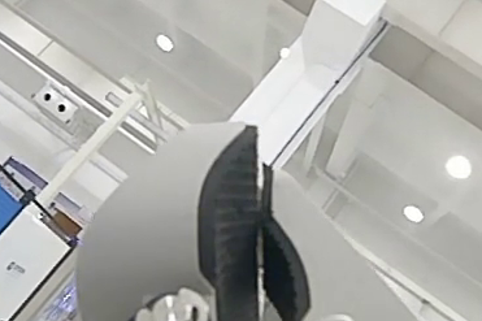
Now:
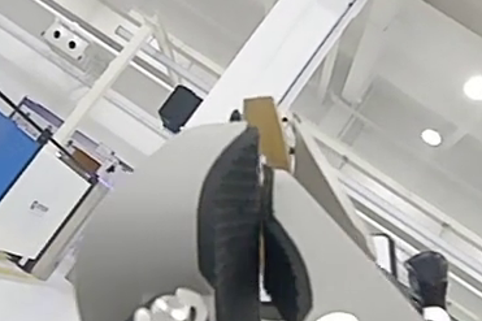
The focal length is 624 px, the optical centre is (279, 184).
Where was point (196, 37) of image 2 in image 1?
[185, 106]
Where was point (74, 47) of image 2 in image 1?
[64, 110]
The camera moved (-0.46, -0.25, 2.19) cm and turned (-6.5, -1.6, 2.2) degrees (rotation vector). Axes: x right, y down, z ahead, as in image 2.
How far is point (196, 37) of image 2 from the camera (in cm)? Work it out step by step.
Match in image 1: (185, 106)
Lens distortion: small
Without the rotation = (185, 106) rotated by (6.5, 1.6, -2.2) degrees = (197, 37)
Parallax in x = 197 − 196 = 1 px, too small to triangulate
Depth by eye ≈ 710.6 cm
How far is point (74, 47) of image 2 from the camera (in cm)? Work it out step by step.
Match in image 1: (64, 110)
Lens distortion: small
Without the rotation = (64, 110) rotated by (6.5, 1.6, -2.2) degrees = (75, 46)
Parallax in x = 75 − 74 = 1 px, too small to triangulate
Depth by eye ≈ 665.3 cm
